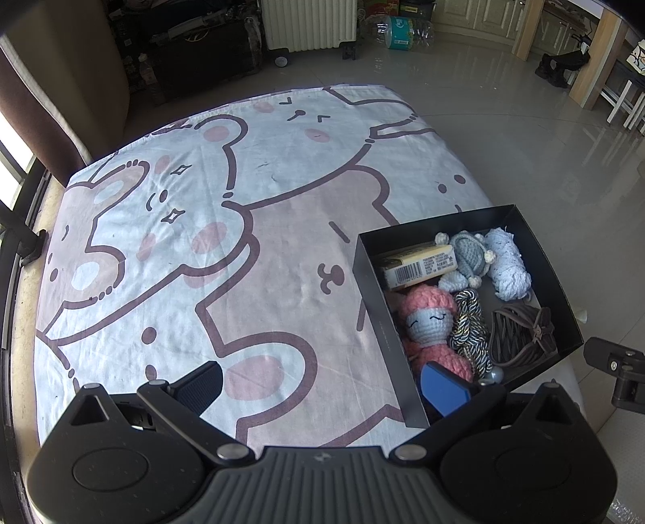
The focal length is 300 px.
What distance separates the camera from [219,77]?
0.829m

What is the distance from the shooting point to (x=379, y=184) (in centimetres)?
38.2

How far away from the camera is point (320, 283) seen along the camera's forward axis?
32.4cm

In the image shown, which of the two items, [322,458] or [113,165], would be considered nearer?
[322,458]

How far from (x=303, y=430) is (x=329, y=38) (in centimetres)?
124.5

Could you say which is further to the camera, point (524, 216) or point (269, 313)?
point (524, 216)

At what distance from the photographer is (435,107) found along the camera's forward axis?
76.6 centimetres

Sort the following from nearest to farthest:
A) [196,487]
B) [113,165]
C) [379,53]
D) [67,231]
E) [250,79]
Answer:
[196,487] < [67,231] < [113,165] < [250,79] < [379,53]

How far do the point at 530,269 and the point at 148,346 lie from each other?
1.469ft

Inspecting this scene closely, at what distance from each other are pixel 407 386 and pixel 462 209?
26.5cm

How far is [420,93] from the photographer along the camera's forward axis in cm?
80.5

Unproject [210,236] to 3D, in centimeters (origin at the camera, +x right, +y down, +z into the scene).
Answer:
(-13.9, -7.3, 35.4)

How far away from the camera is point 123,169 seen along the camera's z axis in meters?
0.430

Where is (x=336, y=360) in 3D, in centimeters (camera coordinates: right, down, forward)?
(1.5, 6.5, 29.1)

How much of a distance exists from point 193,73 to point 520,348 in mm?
1163

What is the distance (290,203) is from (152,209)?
8.29 inches

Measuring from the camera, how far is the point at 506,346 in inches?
9.58

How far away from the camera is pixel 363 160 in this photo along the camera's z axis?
404mm

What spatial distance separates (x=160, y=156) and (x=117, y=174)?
0.095m

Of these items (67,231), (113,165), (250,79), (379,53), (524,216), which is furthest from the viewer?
(379,53)

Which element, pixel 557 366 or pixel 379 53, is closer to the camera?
pixel 557 366

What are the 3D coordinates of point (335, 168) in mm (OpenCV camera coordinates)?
(20, -177, 397)

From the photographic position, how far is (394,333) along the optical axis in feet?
0.767
